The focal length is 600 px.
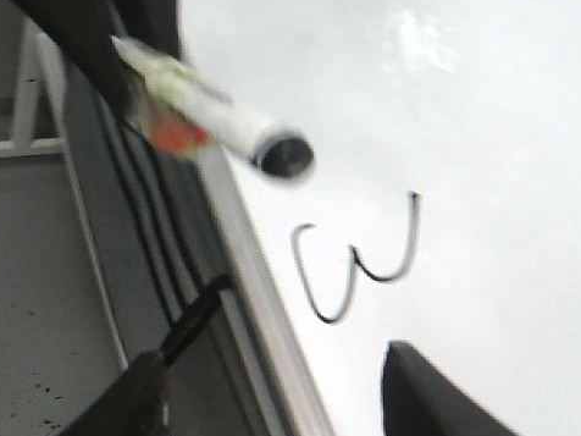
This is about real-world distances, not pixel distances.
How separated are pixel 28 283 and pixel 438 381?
1.17 meters

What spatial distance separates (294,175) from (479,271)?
6.24 inches

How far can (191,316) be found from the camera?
1.681 ft

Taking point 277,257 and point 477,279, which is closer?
point 477,279

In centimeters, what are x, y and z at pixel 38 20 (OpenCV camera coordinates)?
(-7.9, -6.2, 18.8)

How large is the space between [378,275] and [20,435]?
911 mm

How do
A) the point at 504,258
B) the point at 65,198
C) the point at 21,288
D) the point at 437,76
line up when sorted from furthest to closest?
the point at 65,198 > the point at 21,288 > the point at 437,76 > the point at 504,258

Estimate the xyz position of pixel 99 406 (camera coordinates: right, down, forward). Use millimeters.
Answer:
(-28, 28, 88)

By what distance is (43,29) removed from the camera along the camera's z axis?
0.19m

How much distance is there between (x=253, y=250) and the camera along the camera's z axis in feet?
1.16

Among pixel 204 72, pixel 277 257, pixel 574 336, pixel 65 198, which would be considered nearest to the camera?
pixel 574 336

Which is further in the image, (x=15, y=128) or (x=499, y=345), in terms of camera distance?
(x=15, y=128)

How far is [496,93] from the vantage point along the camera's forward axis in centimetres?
30.3

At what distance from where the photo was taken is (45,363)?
107.4cm

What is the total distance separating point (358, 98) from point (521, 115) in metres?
0.09

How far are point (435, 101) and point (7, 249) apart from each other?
1.05 meters

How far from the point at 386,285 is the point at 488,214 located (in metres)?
0.06

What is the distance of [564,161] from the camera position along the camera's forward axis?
27.9 centimetres

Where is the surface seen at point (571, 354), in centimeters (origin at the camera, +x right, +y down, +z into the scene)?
(12.2, 5.9, 26.3)

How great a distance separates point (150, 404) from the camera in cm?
9.4

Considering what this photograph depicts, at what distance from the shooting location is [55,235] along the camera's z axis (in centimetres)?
120.4

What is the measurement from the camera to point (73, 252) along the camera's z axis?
3.935ft

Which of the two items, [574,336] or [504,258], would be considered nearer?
[574,336]
